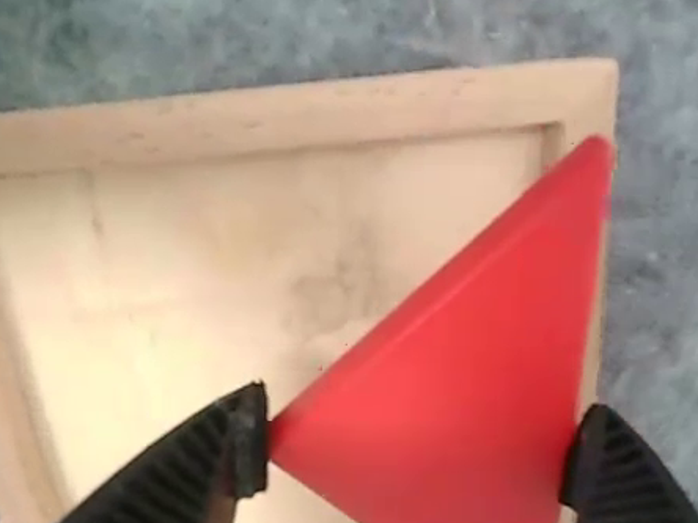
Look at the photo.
The distance between the lens and the spot at (494, 511) is 116mm.
Measured from the camera, the spot at (524, 415) is 111mm away.
The spot at (365, 365) lies at roughly 107mm from the camera.
The distance between the lens and the spot at (447, 107) is 123mm.
Comparing how far the spot at (88, 278) and the spot at (409, 424) are from the camera, the nearer is the spot at (409, 424).
The distance from the camera to the spot at (132, 143) comes out to 117mm.
A straight line from the spot at (524, 415) to the spot at (88, 278) would be 82mm long.
